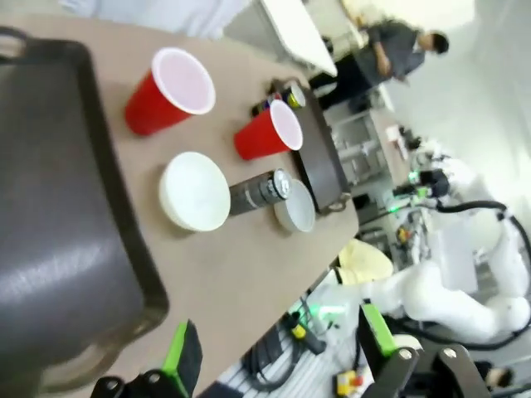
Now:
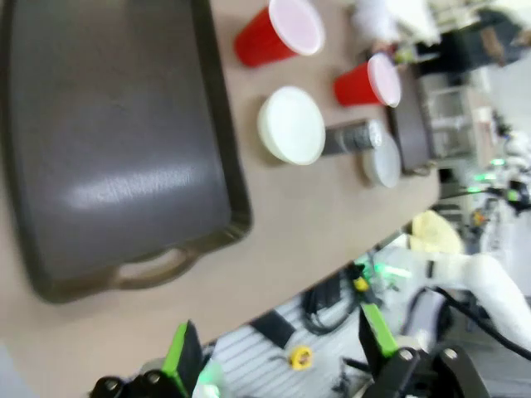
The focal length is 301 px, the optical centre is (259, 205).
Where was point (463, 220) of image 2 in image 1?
[389, 239]
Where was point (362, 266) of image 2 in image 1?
[297, 314]
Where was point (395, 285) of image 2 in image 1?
[335, 323]
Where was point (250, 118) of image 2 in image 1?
[150, 191]
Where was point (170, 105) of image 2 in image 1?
[63, 190]
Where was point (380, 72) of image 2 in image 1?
[280, 118]
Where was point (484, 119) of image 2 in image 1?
[392, 138]
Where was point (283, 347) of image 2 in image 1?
out of view
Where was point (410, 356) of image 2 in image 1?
on the gripper
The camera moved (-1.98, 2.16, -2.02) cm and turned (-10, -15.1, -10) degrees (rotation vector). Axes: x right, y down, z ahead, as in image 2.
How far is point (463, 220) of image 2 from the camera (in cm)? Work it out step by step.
In image 1: (389, 239)
Lens distortion: too large to triangulate
Depth ≈ 225.0 cm
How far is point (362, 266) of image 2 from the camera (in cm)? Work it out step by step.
In image 1: (297, 314)
Lens distortion: too large to triangulate
Depth ≈ 78.6 cm
